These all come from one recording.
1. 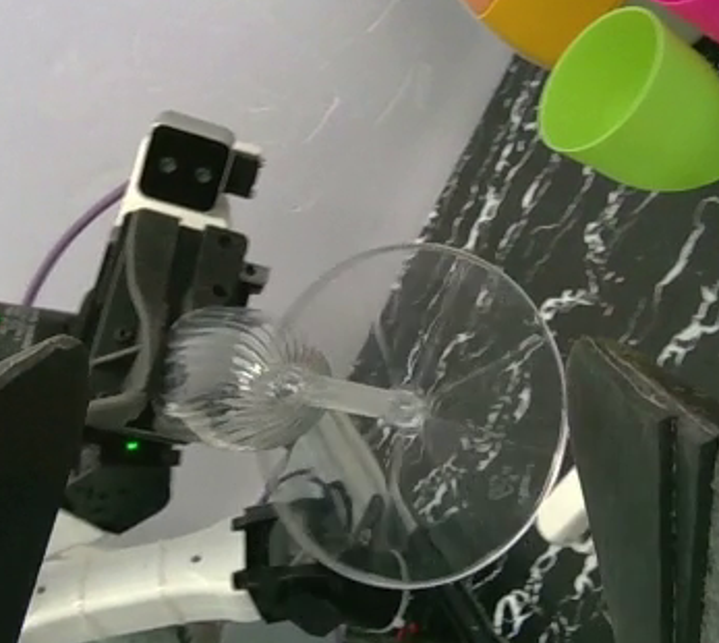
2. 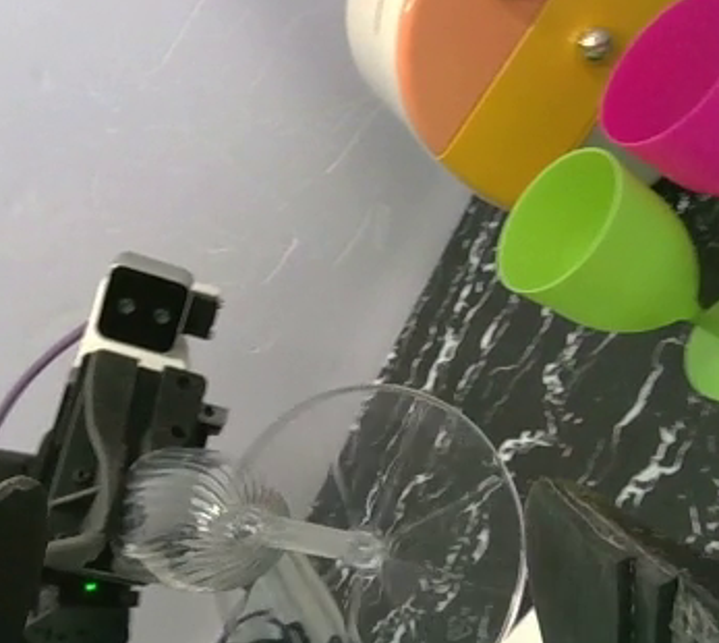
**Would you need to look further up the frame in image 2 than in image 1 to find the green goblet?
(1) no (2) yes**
1

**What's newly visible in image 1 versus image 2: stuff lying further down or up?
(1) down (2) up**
1

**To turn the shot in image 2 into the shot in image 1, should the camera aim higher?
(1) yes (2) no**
2

